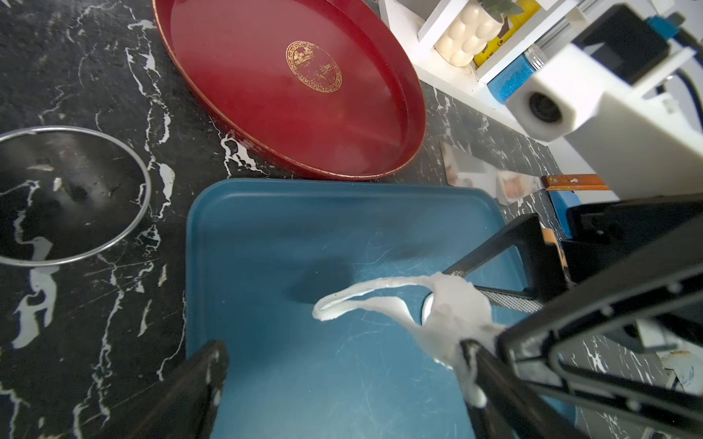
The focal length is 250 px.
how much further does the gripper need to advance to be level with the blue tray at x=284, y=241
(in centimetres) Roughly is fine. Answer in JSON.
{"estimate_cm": 10}

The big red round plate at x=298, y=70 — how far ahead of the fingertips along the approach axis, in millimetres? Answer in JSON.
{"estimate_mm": 252}

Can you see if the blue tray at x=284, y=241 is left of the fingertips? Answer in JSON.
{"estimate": true}

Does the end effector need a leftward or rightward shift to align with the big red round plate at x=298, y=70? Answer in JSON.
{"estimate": "left"}

